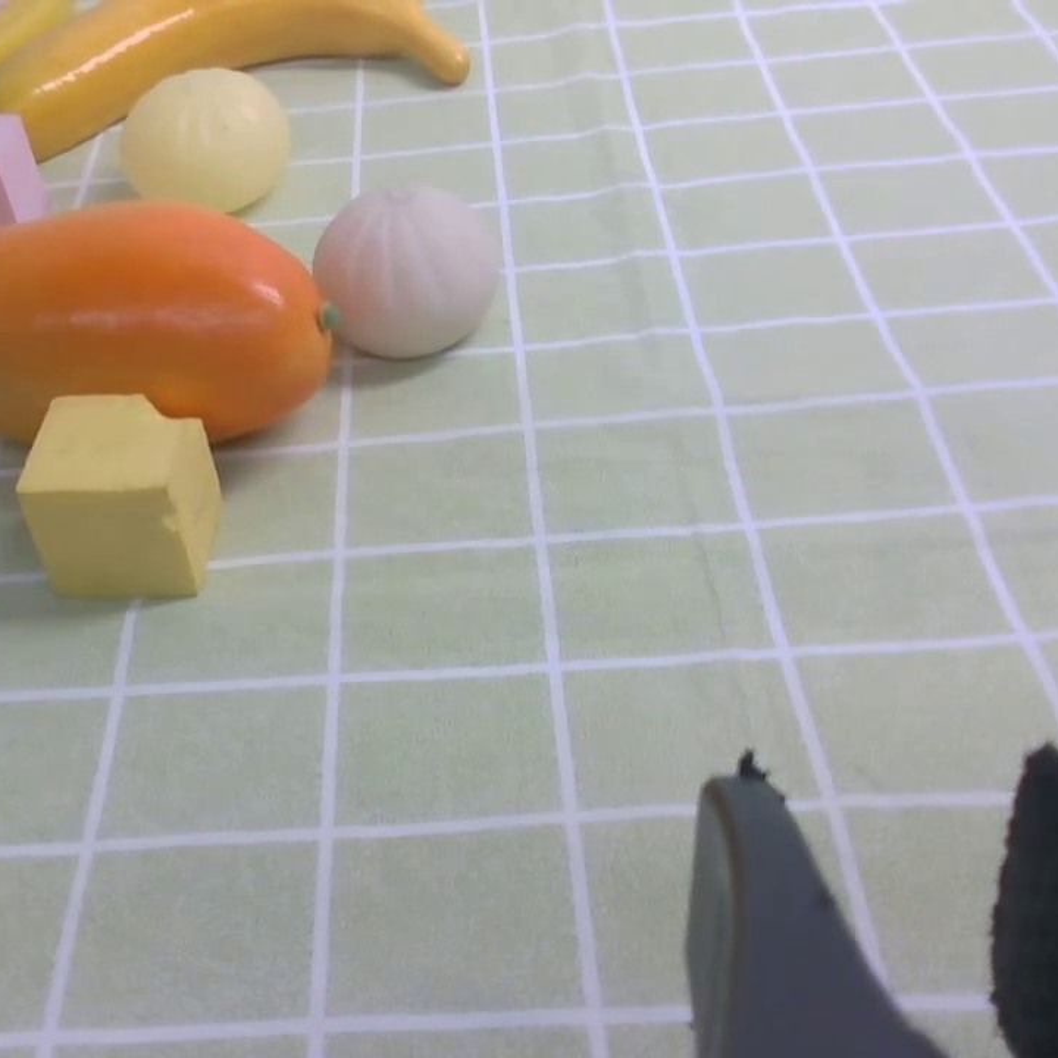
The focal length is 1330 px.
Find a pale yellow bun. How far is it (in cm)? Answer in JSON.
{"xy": [203, 140], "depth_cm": 42.0}
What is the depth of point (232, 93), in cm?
42.9
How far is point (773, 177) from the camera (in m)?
0.421
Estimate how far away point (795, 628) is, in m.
0.287
